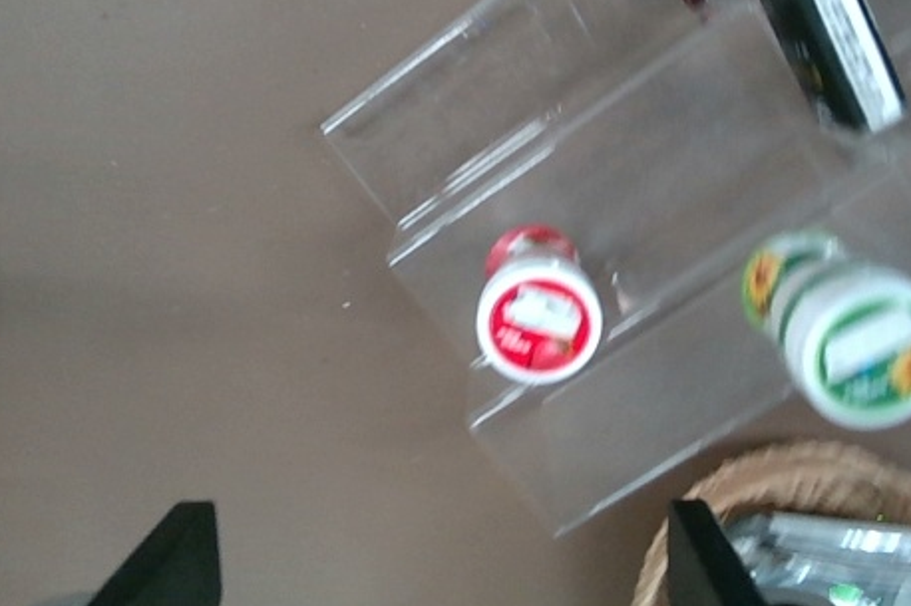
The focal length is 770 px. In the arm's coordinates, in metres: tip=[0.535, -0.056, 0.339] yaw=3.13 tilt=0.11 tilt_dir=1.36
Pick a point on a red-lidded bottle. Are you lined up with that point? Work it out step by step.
Red-lidded bottle: pixel (538, 306)
Where the gripper would land: (493, 197)
Gap right in the picture ≈ 0.023 m
Gap up in the picture ≈ -0.018 m
Picture right, in the arm's axes = (cos(yaw), sin(yaw)) = (cos(3.13), sin(3.13)) = (-1.000, 0.012)
Picture up, in the arm's axes = (-sin(yaw), cos(yaw)) = (-0.012, -1.000)
Move = gap right · picture right + gap up · picture up = 0.023 · (-1.000, 0.012) + (-0.018) · (-0.012, -1.000) = (-0.023, 0.018) m
Target = tip + move = (0.535, -0.056) + (-0.023, 0.018) = (0.512, -0.038) m
Length of the move = √((-0.023)² + 0.018²) = 0.029 m
Lined up (within 0.02 m)? 0.029 ≥ 0.02, so no
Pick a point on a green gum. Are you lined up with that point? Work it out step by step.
Green gum: pixel (870, 340)
Where the gripper would land: (493, 197)
Gap right in the picture ≈ 0.139 m
Gap up in the picture ≈ -0.012 m
Picture right, in the arm's axes = (cos(yaw), sin(yaw)) = (cos(3.13), sin(3.13)) = (-1.000, 0.012)
Picture up, in the arm's axes = (-sin(yaw), cos(yaw)) = (-0.012, -1.000)
Move = gap right · picture right + gap up · picture up = 0.139 · (-1.000, 0.012) + (-0.012) · (-0.012, -1.000) = (-0.139, 0.014) m
Target = tip + move = (0.535, -0.056) + (-0.139, 0.014) = (0.396, -0.042) m
Length of the move = √((-0.139)² + 0.014²) = 0.140 m
Lined up (within 0.02 m)? 0.140 ≥ 0.02, so no
